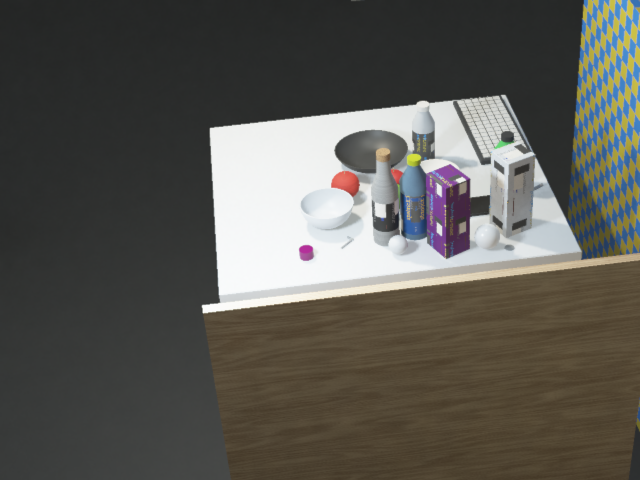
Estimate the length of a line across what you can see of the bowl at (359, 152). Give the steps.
Real size ≈ 17.8 cm
Endpoints: (334, 152), (406, 152)
Size in pixels = 406 − 334 = 72 px
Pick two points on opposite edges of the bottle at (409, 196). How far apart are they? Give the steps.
Real size ≈ 5.5 cm
Endpoints: (400, 197), (425, 196)
Size in pixels = √((425 − 400)² + (197 − 196)²) = 25 px
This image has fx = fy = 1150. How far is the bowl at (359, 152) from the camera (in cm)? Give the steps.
Depth = focal length × real size ÷ size in pixels = 1150 × 17.8 ÷ 72 = 284.3 cm
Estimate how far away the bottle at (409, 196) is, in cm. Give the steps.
Depth = focal length × real size ÷ size in pixels = 1150 × 5.5 ÷ 25 = 253.0 cm
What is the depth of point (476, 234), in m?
2.507
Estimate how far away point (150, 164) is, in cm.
407.9
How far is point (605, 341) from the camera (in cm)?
214.8
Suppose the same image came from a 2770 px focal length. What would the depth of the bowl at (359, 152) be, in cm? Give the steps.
Depth = focal length × real size ÷ size in pixels = 2770 × 17.8 ÷ 72 = 684.8 cm
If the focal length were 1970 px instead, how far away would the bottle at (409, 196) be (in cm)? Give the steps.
Depth = focal length × real size ÷ size in pixels = 1970 × 5.5 ÷ 25 = 433.4 cm
